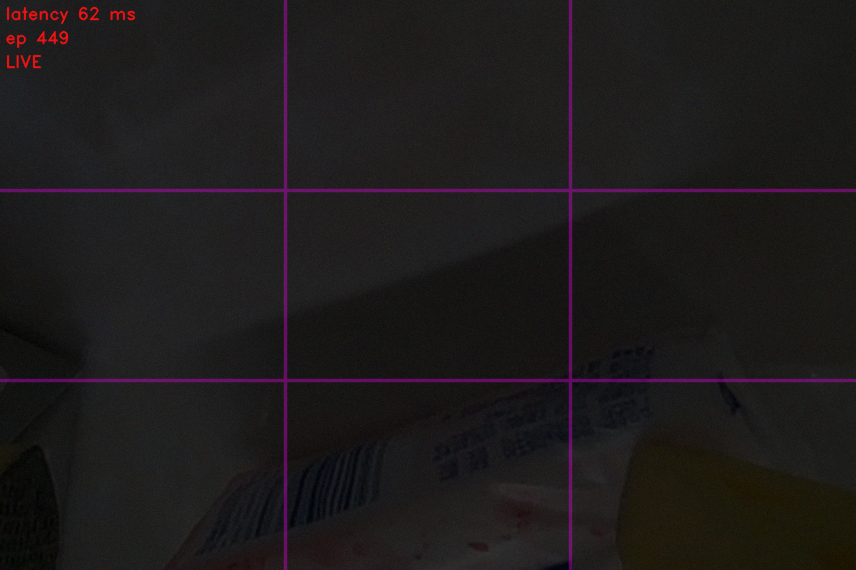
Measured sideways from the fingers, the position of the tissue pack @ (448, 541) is 0.5 in right.
